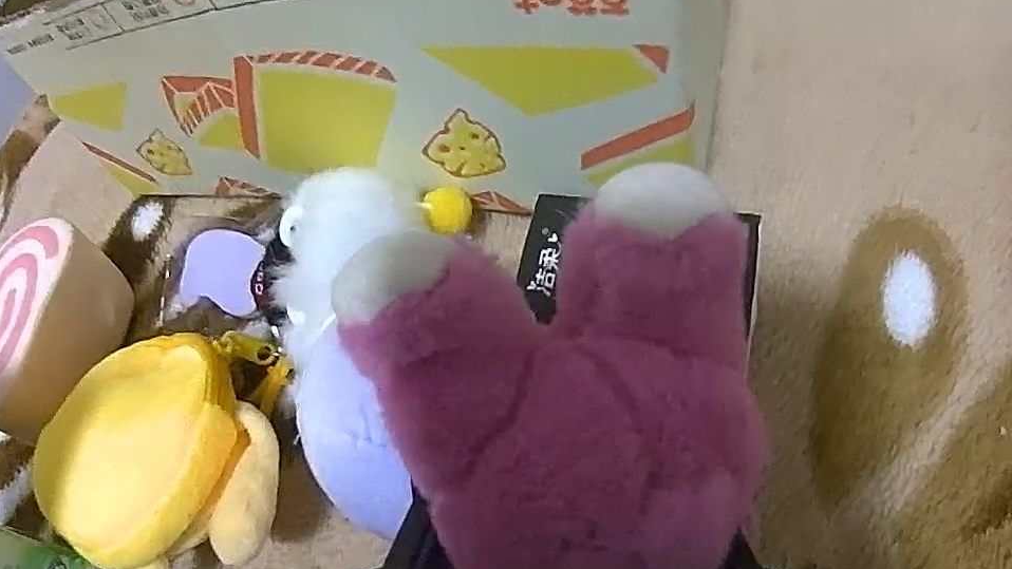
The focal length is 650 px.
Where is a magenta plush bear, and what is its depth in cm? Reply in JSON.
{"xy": [574, 444], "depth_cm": 8.7}
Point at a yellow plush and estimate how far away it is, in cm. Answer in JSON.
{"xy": [141, 455], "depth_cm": 14.8}
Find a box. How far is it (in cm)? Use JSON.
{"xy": [405, 12], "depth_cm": 12.9}
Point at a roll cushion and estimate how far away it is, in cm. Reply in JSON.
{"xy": [35, 328], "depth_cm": 16.6}
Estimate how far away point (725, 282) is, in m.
0.09
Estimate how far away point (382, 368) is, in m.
0.09
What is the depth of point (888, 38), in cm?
21.6
